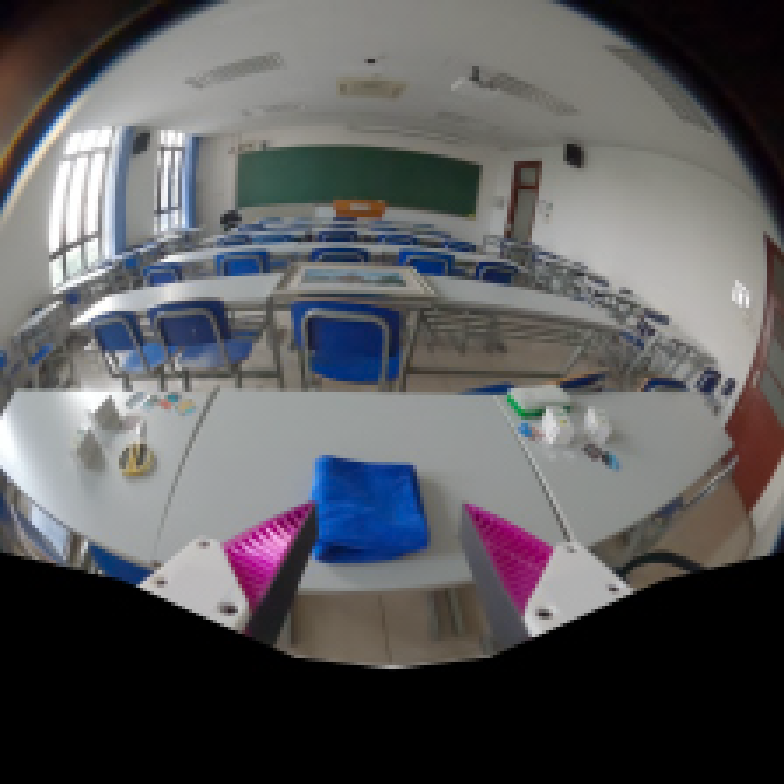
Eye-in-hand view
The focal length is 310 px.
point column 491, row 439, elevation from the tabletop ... 0.0 centimeters
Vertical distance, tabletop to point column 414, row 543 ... 3.2 centimeters
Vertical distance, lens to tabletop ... 37.2 centimeters
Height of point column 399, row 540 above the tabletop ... 3.5 centimeters
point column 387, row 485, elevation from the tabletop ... 2.8 centimeters
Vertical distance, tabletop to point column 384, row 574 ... 0.0 centimeters
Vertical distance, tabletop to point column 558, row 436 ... 2.5 centimeters
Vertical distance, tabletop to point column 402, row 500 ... 3.0 centimeters
